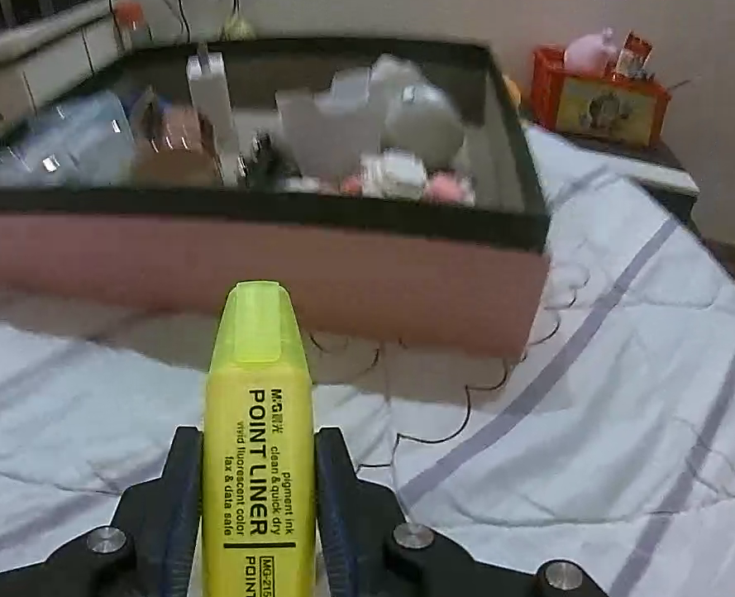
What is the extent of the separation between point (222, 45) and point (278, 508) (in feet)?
1.118

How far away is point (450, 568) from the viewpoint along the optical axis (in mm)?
74

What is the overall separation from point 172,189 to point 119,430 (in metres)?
0.083

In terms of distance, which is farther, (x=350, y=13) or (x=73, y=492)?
(x=350, y=13)

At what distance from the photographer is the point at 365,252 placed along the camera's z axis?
0.536 ft

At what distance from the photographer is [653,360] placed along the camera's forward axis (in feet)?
0.585

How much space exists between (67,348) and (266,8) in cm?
126.3

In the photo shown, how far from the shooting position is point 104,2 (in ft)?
3.335

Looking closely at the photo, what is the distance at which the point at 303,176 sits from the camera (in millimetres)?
249

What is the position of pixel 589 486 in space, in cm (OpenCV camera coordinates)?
(7.1, 5.6, 14.0)

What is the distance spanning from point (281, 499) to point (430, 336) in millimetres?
96

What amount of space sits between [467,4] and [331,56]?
0.998 meters

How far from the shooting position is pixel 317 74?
13.23 inches

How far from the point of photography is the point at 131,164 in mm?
237

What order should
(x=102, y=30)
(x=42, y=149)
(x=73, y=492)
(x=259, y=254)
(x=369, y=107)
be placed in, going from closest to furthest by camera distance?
(x=73, y=492) → (x=259, y=254) → (x=42, y=149) → (x=369, y=107) → (x=102, y=30)

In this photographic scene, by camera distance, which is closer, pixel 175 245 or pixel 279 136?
pixel 175 245

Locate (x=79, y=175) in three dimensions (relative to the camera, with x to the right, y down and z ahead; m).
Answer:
(-0.133, -0.060, 0.208)

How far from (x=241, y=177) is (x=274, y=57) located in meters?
0.136

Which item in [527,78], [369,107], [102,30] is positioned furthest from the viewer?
[527,78]

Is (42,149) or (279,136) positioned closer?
(42,149)

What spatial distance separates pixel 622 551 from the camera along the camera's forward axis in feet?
0.404

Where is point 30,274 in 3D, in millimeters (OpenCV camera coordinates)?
(-150, -12, 193)

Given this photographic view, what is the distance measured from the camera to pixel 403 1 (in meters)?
1.121
